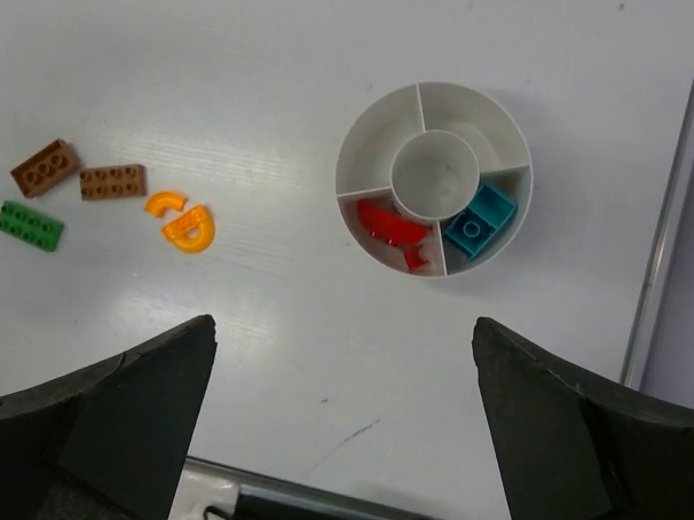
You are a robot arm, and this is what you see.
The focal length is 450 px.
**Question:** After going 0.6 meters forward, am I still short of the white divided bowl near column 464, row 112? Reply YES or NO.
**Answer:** NO

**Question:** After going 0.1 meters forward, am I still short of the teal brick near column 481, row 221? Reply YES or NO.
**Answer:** YES

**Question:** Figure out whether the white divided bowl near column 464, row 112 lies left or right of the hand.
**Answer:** right

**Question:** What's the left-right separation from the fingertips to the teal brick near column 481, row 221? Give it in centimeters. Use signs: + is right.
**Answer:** 10.3

